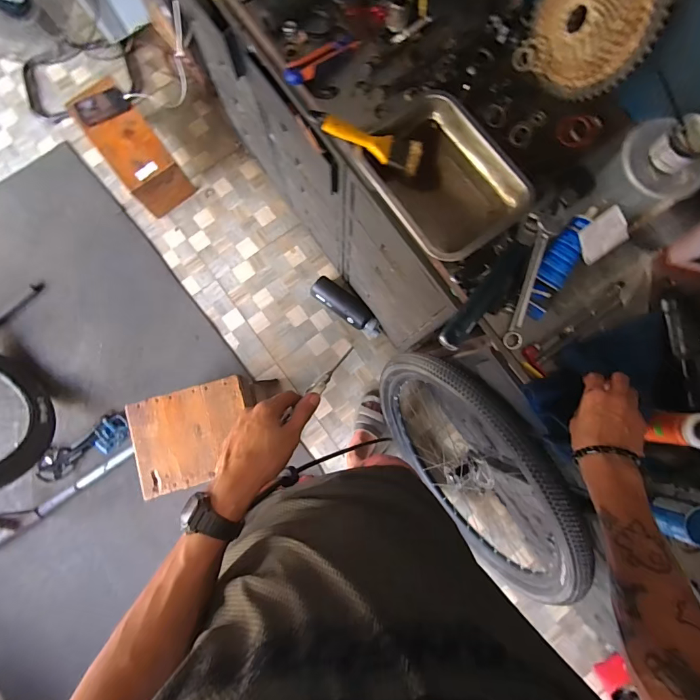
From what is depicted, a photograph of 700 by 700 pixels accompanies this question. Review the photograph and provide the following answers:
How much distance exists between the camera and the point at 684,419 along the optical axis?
0.52 m

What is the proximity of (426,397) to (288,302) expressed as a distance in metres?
0.63

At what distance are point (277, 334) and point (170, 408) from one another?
547mm

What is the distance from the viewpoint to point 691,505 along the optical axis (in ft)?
1.71

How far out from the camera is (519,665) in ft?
0.79

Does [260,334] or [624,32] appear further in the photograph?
[260,334]

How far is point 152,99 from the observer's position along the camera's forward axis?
5.081 ft

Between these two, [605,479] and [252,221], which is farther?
[252,221]

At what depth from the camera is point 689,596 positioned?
38.1cm

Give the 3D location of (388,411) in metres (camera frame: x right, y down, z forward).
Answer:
(0.130, 0.210, 1.346)

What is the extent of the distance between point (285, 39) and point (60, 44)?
4.982 feet

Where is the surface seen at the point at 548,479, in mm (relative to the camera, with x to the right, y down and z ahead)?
(385, 252, 760)

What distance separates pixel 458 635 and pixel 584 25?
0.75 meters

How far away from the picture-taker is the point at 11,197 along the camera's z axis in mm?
1534

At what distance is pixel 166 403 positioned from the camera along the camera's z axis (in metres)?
1.05

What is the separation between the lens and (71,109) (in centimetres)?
132.4

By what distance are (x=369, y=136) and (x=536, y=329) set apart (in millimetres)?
393

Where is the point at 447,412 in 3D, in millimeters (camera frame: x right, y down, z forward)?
(353, 229, 1425)

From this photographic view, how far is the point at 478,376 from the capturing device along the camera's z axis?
853 mm

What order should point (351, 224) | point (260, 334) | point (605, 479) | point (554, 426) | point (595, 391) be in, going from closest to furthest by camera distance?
point (605, 479) < point (595, 391) < point (554, 426) < point (351, 224) < point (260, 334)

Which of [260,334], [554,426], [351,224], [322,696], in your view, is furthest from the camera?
[260,334]

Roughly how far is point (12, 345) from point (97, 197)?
65.2 cm

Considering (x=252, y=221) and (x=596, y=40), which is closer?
(x=596, y=40)
